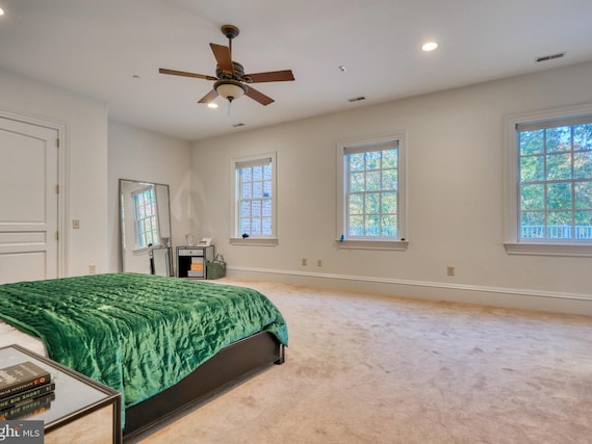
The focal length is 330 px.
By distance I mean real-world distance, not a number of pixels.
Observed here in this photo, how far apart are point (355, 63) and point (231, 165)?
333 centimetres

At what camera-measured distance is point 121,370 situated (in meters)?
1.43

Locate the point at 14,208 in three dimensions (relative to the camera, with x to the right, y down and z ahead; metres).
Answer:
(-3.20, -0.15, 3.83)

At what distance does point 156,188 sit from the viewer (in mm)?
6137

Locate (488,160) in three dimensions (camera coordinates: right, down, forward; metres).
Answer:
(2.39, -0.76, 4.01)

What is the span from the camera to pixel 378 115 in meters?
4.79

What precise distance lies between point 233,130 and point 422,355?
5.01 metres

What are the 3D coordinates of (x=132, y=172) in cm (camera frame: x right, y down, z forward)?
(-283, -87, 579)

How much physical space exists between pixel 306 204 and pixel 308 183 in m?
0.34

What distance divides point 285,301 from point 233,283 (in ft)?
5.32

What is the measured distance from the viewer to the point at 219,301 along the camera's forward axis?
2.02 meters

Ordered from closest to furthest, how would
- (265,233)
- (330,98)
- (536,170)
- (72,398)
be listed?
(72,398) → (536,170) → (330,98) → (265,233)

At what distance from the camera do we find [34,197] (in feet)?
13.1

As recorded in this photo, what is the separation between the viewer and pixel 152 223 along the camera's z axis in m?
6.03

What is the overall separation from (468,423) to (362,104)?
4.21 metres

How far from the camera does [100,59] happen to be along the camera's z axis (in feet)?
11.7

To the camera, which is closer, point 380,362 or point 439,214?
point 380,362

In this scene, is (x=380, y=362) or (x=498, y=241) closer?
(x=380, y=362)

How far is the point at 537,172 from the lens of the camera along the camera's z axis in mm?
3804

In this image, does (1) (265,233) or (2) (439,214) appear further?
(1) (265,233)

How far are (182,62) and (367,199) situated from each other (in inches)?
118

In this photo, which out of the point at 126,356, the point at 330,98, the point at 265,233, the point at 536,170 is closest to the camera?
the point at 126,356

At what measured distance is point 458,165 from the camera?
4.20 metres
